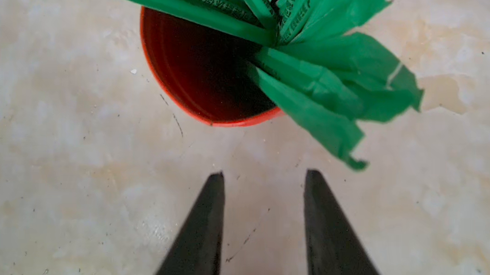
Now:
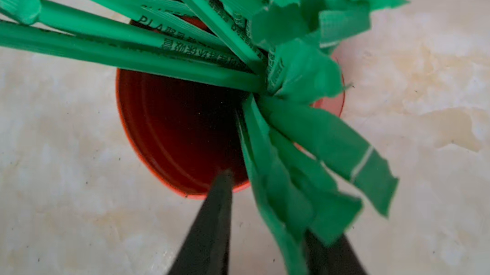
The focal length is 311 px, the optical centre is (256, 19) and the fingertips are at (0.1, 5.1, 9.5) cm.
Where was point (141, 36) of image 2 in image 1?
out of view
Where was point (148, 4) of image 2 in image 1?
out of view
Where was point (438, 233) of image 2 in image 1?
[422, 186]
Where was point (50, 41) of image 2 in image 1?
out of view
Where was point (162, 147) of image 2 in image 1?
[178, 86]
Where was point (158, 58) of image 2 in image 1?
[180, 3]
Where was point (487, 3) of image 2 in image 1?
out of view
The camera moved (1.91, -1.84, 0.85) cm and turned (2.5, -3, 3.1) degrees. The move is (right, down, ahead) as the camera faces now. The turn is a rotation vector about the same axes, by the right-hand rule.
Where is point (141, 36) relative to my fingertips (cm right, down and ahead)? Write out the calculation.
In image 1: out of view, so can't triangulate
Estimated depth ≈ 15.8 cm
Right of the camera = (x − centre x) × depth ÷ focal length = (141 − 256) × 15.8 ÷ 311 = -5.8 cm
Down from the camera = (y − centre y) × depth ÷ focal length = (36 − 19) × 15.8 ÷ 311 = 0.9 cm
From the fingertips = (right, down, depth) − fingertips = (-5.8, 0.9, 15.8) − (0.1, 5.1, 9.5) = (-5.9, -4.2, 6.3) cm
Would closing now pinch that exact spot? no
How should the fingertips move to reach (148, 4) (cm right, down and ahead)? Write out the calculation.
In image 1: out of view, so can't triangulate
Estimated depth ≈ 14.6 cm
Right of the camera = (x − centre x) × depth ÷ focal length = (148 − 256) × 14.6 ÷ 311 = -5.1 cm
Down from the camera = (y − centre y) × depth ÷ focal length = (4 − 19) × 14.6 ÷ 311 = -0.7 cm
From the fingertips = (right, down, depth) − fingertips = (-5.1, -0.7, 14.6) − (0.1, 5.1, 9.5) = (-5.2, -5.8, 5.1) cm
Would closing now pinch that exact spot? no
